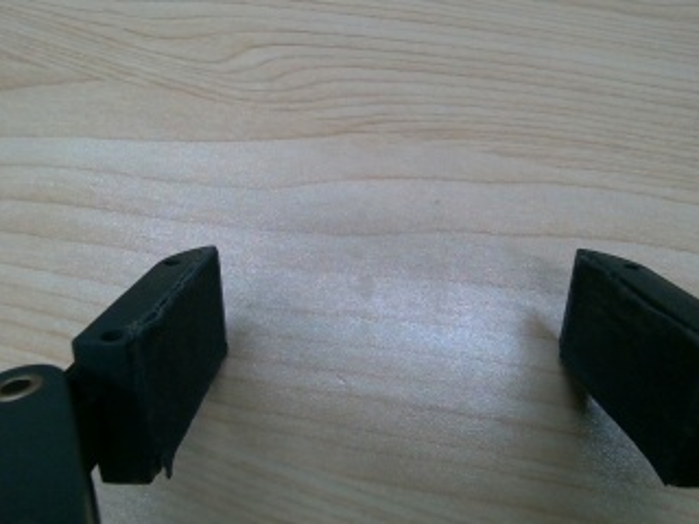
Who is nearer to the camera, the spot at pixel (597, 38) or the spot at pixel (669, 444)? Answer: The spot at pixel (669, 444), it seems.
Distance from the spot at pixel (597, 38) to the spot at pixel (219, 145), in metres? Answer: 0.123 meters
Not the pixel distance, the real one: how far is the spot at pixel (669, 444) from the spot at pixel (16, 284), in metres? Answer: 0.132 meters
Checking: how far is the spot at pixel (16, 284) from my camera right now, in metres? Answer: It's about 0.110 meters away.
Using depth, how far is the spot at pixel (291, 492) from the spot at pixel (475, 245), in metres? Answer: Roughly 0.068 meters in a straight line.
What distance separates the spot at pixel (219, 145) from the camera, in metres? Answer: Its depth is about 0.130 meters.
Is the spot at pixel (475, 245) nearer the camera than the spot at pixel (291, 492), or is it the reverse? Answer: Closer: the spot at pixel (291, 492)
